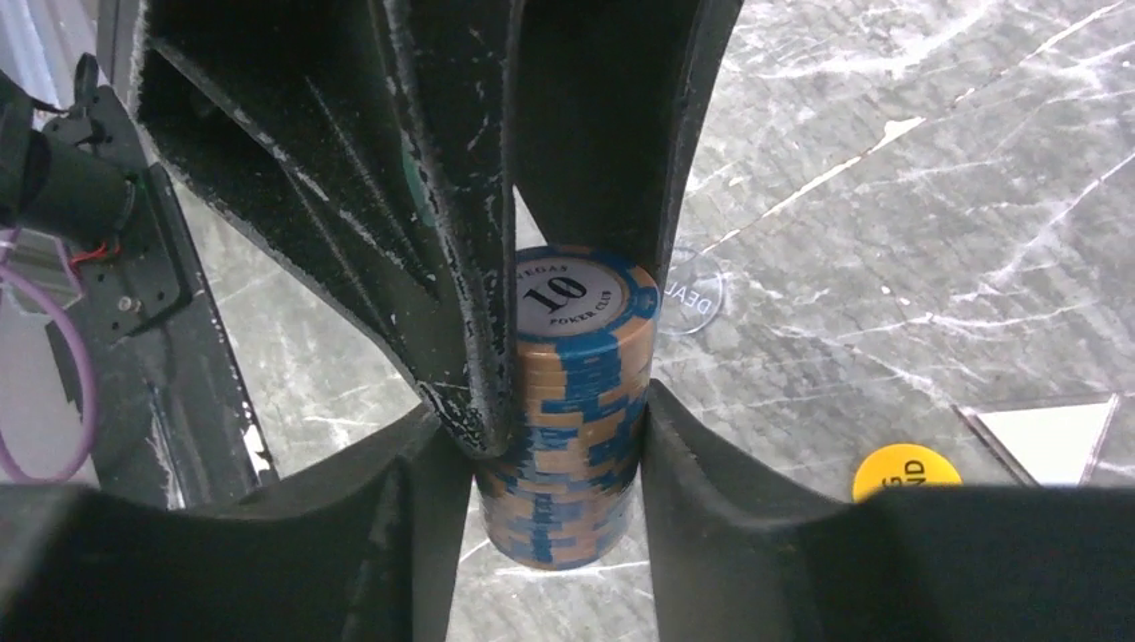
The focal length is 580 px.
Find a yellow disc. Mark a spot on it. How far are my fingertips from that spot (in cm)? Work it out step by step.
Where the fingertips would meet: at (555, 391), depth ≈ 14.9 cm
Yellow disc: at (904, 464), depth ≈ 28.1 cm
Ahead = object depth − fingertip depth = 28.1 − 14.9 = 13.2 cm
Right of the fingertips ≈ 16.5 cm
Down from the fingertips ≈ 5.3 cm
Straight-line distance = √(ahead² + right² + down²) = √(13.2² + 16.5² + 5.3²) = 21.8 cm
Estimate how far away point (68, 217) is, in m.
0.378
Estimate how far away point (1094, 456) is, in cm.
26.6
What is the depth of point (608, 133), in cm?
11.2
